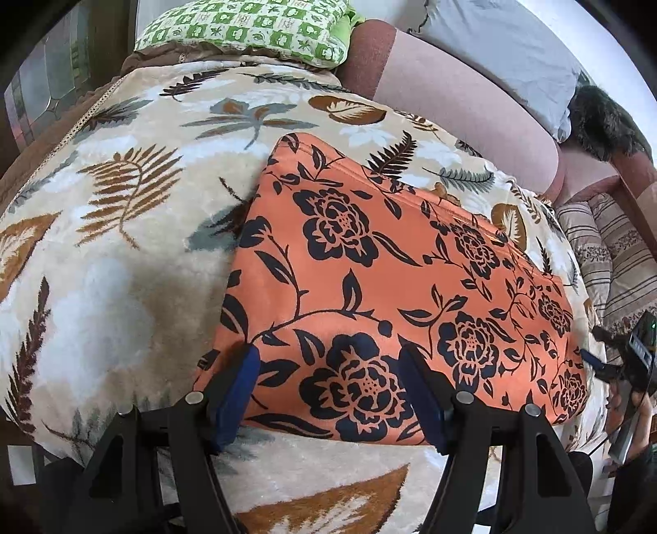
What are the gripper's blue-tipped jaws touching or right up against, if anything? They are at the lower part of the orange fabric with the black floral pattern.
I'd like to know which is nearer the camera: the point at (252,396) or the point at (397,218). point at (252,396)
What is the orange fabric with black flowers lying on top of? A beige leaf-print blanket
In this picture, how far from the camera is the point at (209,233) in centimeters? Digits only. 18.2
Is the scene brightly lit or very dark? Brightly lit
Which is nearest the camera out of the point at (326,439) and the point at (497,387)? point at (326,439)
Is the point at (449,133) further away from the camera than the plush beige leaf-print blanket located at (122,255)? Yes
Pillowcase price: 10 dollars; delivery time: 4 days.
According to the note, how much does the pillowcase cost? The pillowcase costs 10 dollars.
